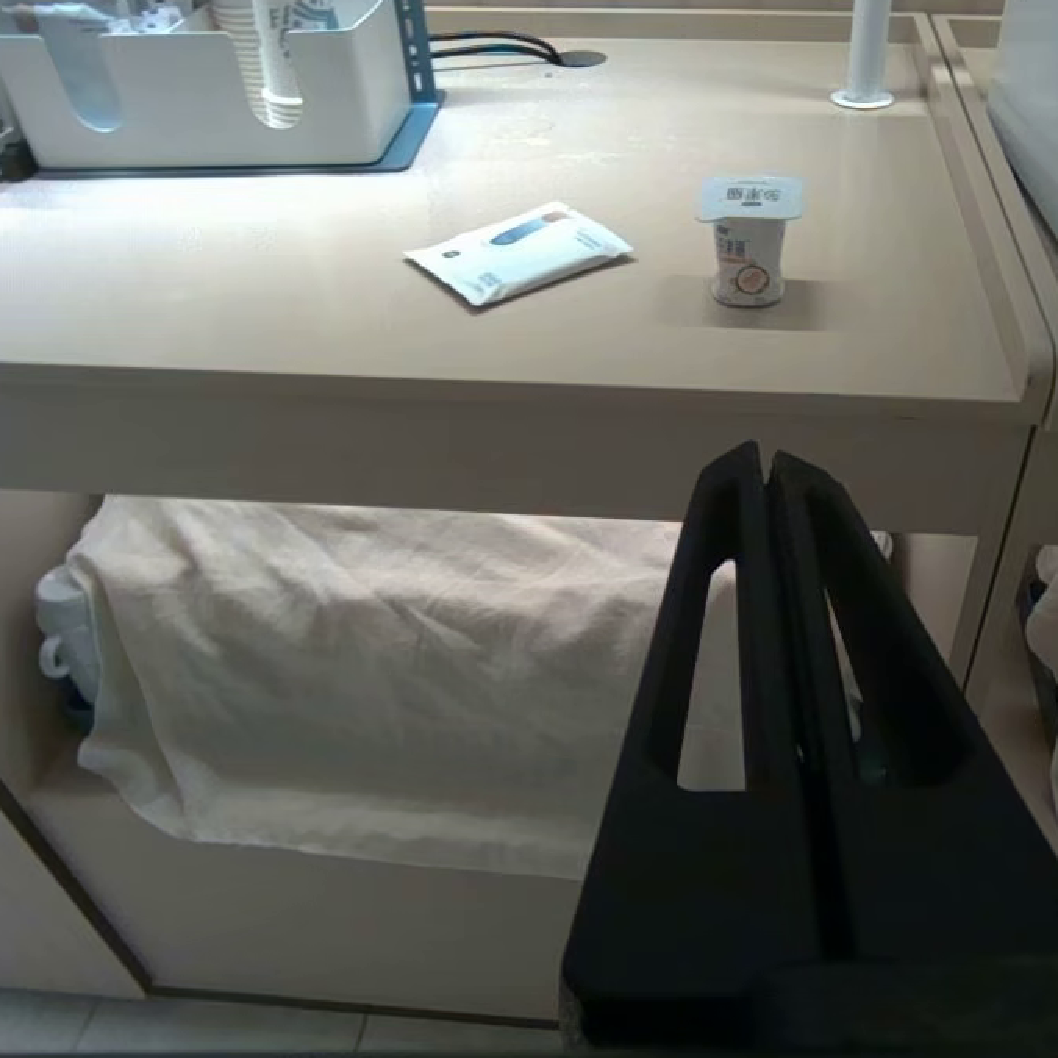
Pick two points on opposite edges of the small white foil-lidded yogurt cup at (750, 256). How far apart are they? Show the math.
Physical span ≈ 7.6 cm
Edges: (750, 177), (750, 305)
Span in pixels = 305 − 177 = 128 px
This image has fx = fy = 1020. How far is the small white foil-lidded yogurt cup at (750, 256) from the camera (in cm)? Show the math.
Depth = focal length × physical span / span in pixels = 1020 × 7.6 / 128 = 60.6 cm
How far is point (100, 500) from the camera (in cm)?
100.4
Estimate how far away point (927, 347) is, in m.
0.591
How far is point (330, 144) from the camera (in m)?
0.798
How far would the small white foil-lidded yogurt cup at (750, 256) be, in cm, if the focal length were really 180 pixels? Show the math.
Depth = focal length × physical span / span in pixels = 180 × 7.6 / 128 = 10.7 cm
